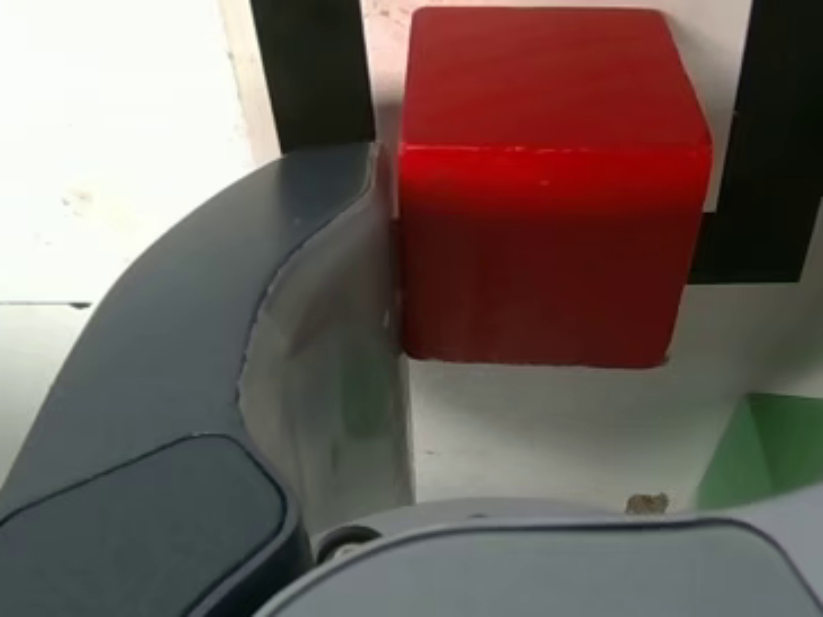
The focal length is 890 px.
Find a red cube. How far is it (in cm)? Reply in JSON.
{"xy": [557, 136], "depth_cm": 10.7}
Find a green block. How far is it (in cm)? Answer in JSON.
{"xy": [778, 441], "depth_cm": 18.5}
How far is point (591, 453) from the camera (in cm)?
21.2
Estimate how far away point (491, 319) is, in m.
0.121
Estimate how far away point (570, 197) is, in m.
0.108
